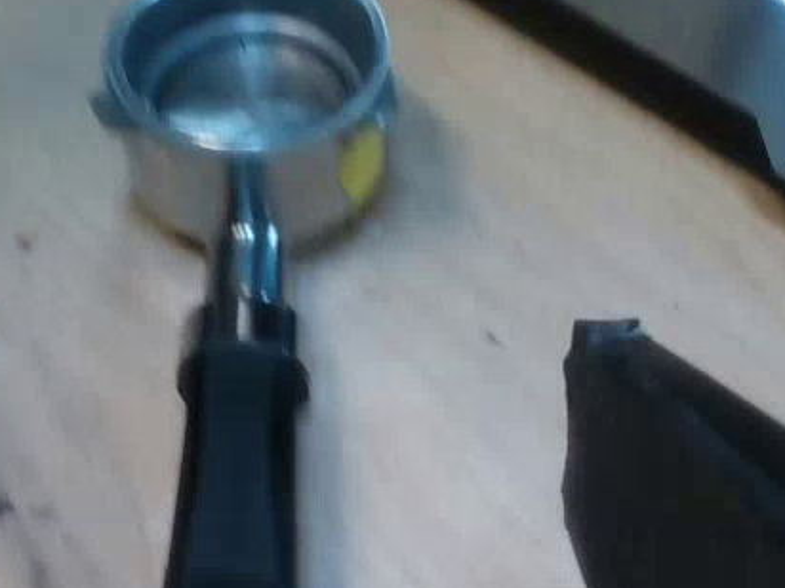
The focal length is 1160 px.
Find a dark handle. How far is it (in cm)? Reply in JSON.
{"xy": [231, 566], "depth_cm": 19.4}
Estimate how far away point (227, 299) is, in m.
0.229
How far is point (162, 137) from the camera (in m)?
0.225
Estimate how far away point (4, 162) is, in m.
0.275
